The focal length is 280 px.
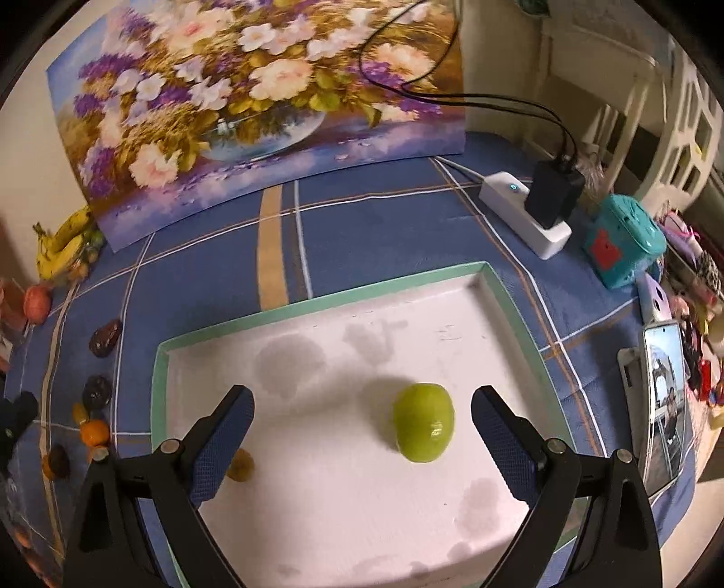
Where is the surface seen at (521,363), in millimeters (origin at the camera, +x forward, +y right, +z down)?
(187, 125, 41)

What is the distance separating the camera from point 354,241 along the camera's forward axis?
0.266 m

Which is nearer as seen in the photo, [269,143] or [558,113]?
[269,143]

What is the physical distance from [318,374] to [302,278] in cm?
9.0

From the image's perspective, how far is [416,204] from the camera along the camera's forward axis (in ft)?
0.963

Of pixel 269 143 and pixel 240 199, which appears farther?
pixel 240 199

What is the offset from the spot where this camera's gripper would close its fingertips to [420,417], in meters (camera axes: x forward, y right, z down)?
(0.019, 0.033, 0.025)

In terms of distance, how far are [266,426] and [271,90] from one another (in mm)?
359

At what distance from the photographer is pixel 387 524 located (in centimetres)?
14.5

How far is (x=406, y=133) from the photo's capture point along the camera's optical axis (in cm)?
31.9

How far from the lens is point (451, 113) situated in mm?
302

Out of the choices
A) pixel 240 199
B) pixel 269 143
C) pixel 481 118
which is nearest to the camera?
pixel 269 143

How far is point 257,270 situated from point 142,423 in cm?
19.5

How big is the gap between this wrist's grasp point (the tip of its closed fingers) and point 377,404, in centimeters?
6.9

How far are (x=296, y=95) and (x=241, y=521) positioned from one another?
1.419 ft

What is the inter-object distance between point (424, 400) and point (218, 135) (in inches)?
14.53

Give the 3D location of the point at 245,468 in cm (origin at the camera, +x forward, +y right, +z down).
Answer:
(15.5, -7.8, 10.8)

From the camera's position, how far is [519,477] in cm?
6.3

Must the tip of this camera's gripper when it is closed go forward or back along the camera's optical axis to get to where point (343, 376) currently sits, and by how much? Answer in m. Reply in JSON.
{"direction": "forward", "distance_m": 0.074}

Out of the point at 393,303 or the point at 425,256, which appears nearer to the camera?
the point at 393,303

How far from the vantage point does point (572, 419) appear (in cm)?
16.4

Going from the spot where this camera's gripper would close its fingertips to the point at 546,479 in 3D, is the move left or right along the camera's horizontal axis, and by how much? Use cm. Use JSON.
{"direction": "right", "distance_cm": 5.0}

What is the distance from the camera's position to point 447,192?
0.305 m

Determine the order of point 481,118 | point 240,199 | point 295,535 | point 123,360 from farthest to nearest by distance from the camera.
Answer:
point 481,118 > point 240,199 > point 123,360 > point 295,535

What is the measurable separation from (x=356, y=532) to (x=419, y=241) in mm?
255

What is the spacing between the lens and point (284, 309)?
0.206 m

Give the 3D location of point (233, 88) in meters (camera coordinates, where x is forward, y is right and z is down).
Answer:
(0.228, -0.154, -0.269)
